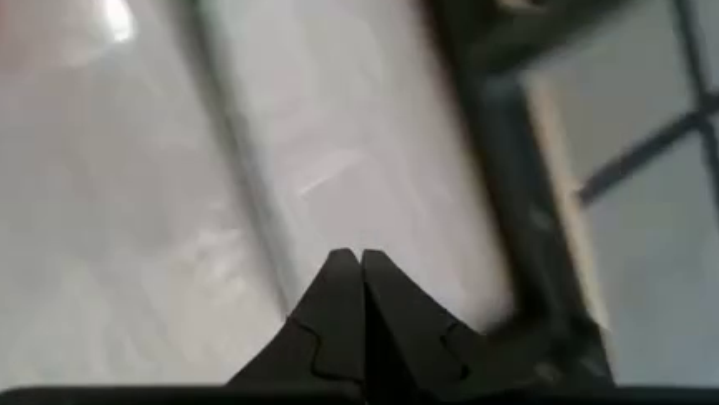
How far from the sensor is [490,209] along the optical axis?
0.228 meters

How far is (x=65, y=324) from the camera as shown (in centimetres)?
15.7

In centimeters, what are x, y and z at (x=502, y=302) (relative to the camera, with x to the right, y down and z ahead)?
(6.1, 4.3, 24.0)

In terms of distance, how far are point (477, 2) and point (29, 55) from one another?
0.151 meters

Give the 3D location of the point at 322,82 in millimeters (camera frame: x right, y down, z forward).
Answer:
(-13, -42, 184)

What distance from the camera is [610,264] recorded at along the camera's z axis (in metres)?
1.210

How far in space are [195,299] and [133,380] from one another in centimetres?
3.3

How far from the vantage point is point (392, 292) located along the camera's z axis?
0.085m

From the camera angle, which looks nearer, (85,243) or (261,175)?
(85,243)

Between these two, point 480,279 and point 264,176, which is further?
point 480,279

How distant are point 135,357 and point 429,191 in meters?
0.121

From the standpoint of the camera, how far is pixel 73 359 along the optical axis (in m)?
0.160

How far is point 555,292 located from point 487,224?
46 millimetres

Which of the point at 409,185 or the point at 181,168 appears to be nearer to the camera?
the point at 181,168

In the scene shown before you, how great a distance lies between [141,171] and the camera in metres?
0.160

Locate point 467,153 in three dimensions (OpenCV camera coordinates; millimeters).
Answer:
(42, -20, 218)

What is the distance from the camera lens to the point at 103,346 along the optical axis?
0.536ft

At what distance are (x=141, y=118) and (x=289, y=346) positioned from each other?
0.383ft

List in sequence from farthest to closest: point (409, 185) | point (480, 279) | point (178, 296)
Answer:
point (480, 279), point (409, 185), point (178, 296)

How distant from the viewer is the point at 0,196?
143 mm

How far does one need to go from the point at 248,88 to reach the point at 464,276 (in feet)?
0.387

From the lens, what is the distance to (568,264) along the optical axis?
0.246 metres

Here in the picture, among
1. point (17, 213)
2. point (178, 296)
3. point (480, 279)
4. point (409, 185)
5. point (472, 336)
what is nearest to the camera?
point (472, 336)
